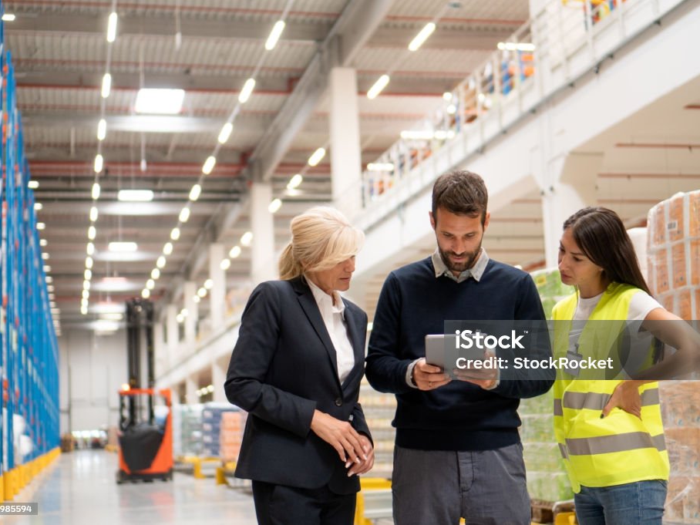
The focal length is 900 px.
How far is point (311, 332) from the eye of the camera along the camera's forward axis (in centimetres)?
278

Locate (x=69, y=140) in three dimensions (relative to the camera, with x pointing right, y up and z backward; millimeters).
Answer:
(-8953, 3893, -28876)

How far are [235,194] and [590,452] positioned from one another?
3115 centimetres

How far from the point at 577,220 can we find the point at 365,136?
1019 inches

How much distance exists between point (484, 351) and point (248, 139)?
27.8 metres

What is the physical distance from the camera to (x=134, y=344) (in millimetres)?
22340

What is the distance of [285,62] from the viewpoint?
947 inches

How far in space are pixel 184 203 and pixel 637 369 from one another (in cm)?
3162

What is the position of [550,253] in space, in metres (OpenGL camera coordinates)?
(2.90, 0.13, -12.96)

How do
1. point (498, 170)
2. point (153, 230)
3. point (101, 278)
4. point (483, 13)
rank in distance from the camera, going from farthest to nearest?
point (101, 278)
point (153, 230)
point (483, 13)
point (498, 170)

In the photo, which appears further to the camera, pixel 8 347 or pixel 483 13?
pixel 483 13

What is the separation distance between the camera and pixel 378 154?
31610 mm

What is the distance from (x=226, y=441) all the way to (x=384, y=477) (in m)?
9.27

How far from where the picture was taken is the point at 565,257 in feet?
9.41

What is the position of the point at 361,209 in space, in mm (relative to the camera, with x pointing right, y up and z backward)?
(313, 1393, -23513)

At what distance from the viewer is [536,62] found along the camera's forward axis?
556 inches

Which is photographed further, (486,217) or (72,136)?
(72,136)

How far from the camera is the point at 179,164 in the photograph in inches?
1205

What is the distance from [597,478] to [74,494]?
1565cm

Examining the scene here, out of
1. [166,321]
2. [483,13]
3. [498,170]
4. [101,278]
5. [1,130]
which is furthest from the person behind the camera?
[166,321]

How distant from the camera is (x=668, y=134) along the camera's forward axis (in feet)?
45.6

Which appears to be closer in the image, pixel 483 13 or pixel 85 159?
pixel 483 13

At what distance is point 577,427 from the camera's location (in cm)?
279
